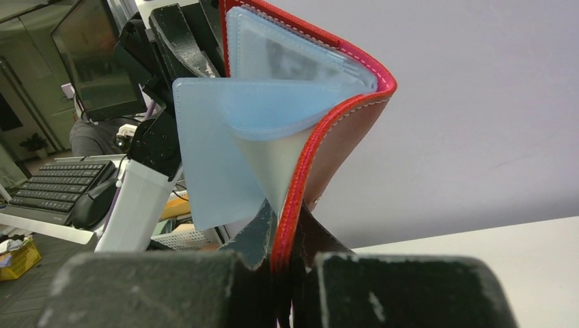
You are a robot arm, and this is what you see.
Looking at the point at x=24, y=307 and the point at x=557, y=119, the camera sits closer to the point at x=557, y=119.
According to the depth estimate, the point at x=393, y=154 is 26.5 inches from the camera.
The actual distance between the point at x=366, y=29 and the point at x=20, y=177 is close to 217.2 inches.
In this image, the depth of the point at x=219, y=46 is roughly 8.0 inches.
